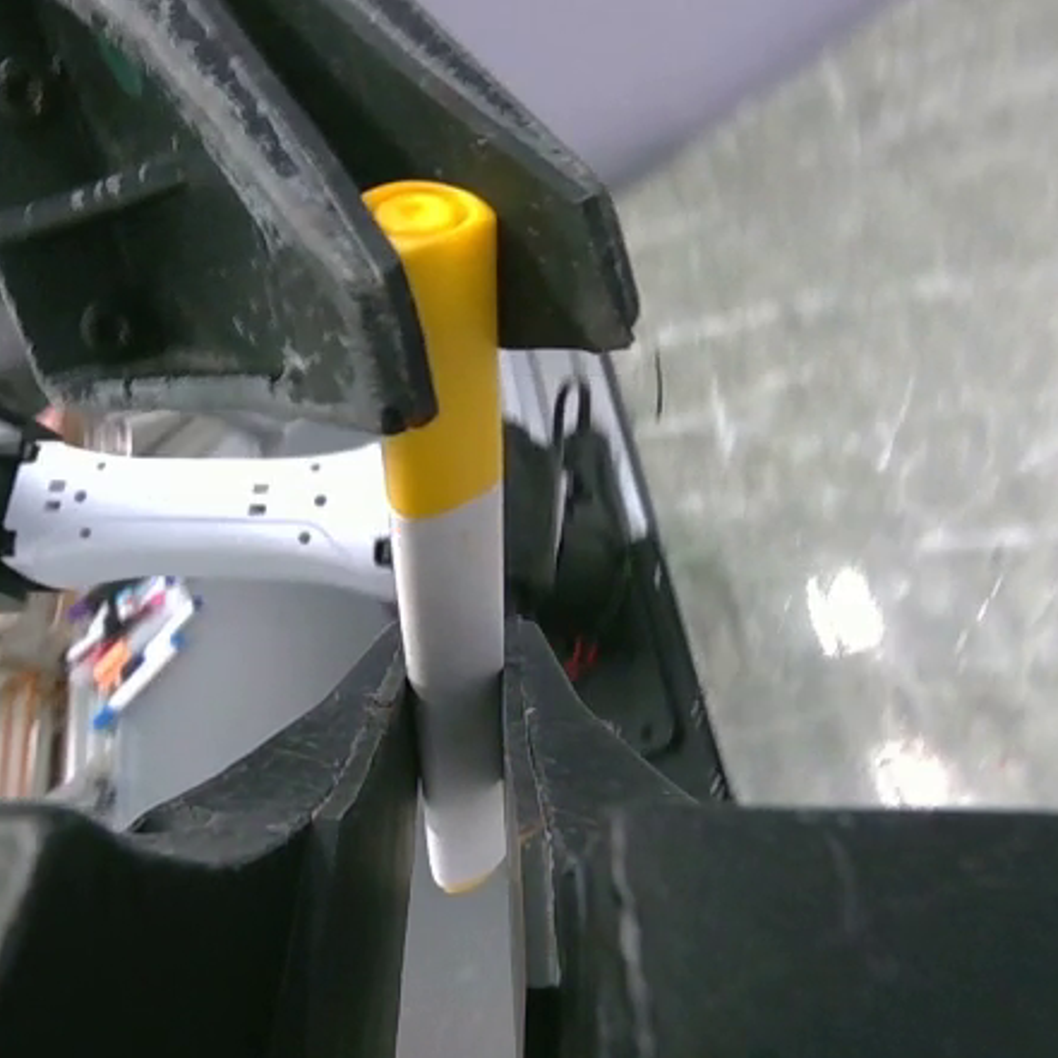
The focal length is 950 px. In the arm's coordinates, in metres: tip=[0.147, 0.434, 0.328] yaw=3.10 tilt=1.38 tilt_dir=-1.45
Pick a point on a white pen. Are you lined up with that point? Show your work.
White pen: at (454, 672)
Spot straight below the gripper: (985, 841)
Error right in the image ≈ 0.018 m, after correcting for the viewing angle (in raw pixels, the point is left of the landing spot)
Error up in the image ≈ -0.013 m, after correcting for the viewing angle (in raw pixels, the point is above the landing spot)
Image right, in the arm's axes = (cos(yaw), sin(yaw)) = (cos(3.10), sin(3.10)) = (-0.999, 0.042)
Image up, in the arm's axes = (-sin(yaw), cos(yaw)) = (-0.042, -0.999)
Move = error right · image right + error up · image up = 0.018 · (-0.999, 0.042) + (-0.013) · (-0.042, -0.999) = (-0.017, 0.014) m
Target = tip + move = (0.147, 0.434) + (-0.017, 0.014) = (0.130, 0.448) m
Length of the move = √((-0.017)² + 0.014²) = 0.022 m
Lined up (within 0.02 m)? 0.022 ≥ 0.02, so no
